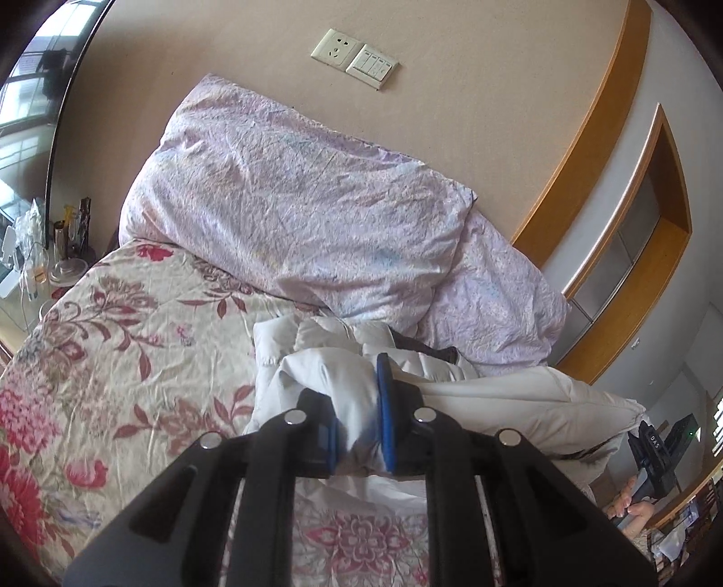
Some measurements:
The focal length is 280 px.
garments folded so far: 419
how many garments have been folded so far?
419 garments have been folded so far.

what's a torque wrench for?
It tightens a bolt or nut to a set torque.

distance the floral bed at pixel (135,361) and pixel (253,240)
26.1 cm

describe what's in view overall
A wide-angle indoor view shows a bed with flowery bedding and a pale patterned pillow against a beige wall. A puffy white garment lies on the bed, with the dark gripper jaws in front of it. On the right, a hand is holding another dark device.

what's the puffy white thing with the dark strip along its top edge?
It looks like a padded jacket or similar quilted garment.

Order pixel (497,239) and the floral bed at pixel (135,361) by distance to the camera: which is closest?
the floral bed at pixel (135,361)

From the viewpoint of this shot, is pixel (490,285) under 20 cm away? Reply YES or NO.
NO

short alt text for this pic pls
Gripper reaching over clothing in a bedroom

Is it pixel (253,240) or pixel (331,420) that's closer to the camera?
pixel (331,420)

